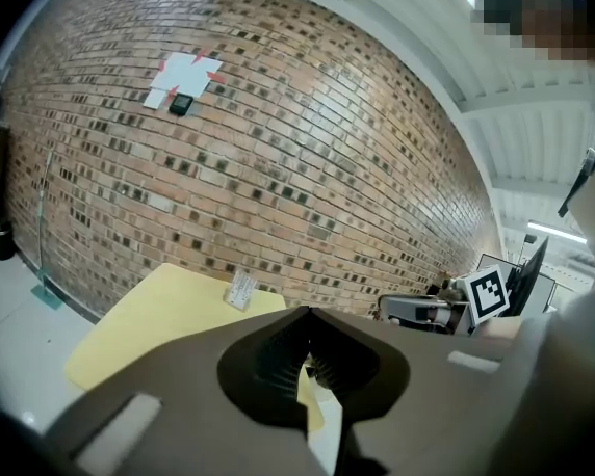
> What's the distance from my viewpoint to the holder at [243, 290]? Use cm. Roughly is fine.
About 59 centimeters
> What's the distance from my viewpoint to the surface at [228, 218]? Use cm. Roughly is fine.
About 65 centimeters
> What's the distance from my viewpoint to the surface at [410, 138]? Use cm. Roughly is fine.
About 75 centimeters
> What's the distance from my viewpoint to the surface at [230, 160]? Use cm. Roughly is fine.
About 59 centimeters
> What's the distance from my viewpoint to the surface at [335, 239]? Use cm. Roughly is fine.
About 80 centimeters
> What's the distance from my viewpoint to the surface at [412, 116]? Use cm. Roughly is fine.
About 71 centimeters
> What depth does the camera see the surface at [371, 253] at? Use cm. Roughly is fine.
About 89 centimeters
